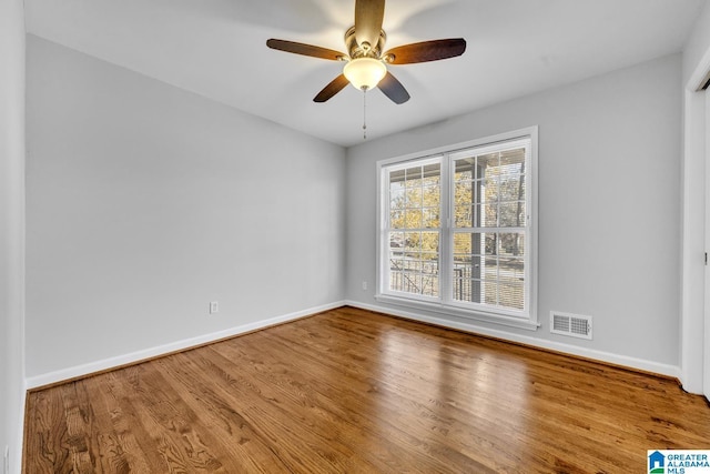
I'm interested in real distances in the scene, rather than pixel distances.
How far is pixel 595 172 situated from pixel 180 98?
397 cm

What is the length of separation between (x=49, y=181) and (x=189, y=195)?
0.99 metres

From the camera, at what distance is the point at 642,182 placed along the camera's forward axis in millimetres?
2541

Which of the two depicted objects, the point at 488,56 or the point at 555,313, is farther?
the point at 555,313

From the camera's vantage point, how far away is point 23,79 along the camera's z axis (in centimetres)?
205

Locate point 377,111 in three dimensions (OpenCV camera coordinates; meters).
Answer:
(0.26, -1.45, 3.53)

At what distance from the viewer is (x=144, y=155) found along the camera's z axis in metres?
2.76

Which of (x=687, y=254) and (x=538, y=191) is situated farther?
(x=538, y=191)

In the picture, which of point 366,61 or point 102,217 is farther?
point 102,217

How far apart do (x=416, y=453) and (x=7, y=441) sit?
1.70 m

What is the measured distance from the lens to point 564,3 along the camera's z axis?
1.91 metres

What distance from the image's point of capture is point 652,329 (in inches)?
98.5

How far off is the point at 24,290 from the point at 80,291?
317 millimetres

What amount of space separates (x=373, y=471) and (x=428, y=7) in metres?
2.65

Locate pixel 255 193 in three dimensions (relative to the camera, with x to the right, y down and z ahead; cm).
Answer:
(-118, -51, 363)

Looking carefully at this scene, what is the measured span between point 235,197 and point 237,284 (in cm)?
99

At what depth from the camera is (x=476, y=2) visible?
1.90m

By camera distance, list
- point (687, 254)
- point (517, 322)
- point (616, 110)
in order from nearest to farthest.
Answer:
point (687, 254) < point (616, 110) < point (517, 322)

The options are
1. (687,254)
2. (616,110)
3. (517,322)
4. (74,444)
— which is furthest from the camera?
(517,322)

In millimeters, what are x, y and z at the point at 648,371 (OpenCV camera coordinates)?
(2395, 1096, 2490)

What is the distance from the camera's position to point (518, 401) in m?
2.07

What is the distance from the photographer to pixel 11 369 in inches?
53.6

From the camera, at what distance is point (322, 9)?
6.39 ft
